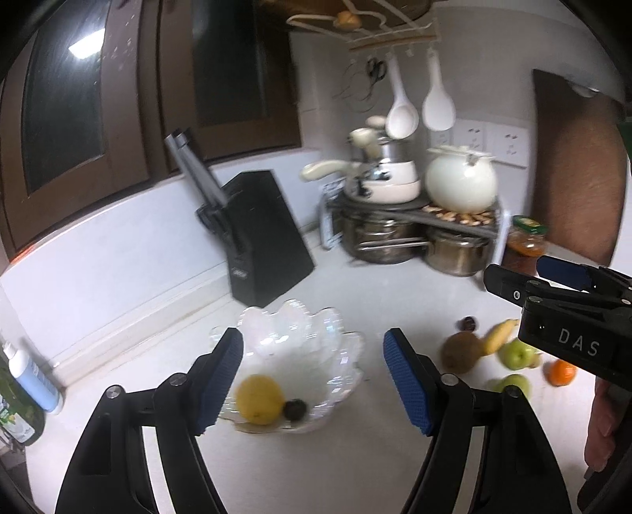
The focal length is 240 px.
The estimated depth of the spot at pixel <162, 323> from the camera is 390 millimetres.
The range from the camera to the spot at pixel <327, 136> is 557 millimetres.
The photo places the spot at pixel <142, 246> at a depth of 341 millimetres.
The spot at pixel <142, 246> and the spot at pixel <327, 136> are 495 millimetres apart.
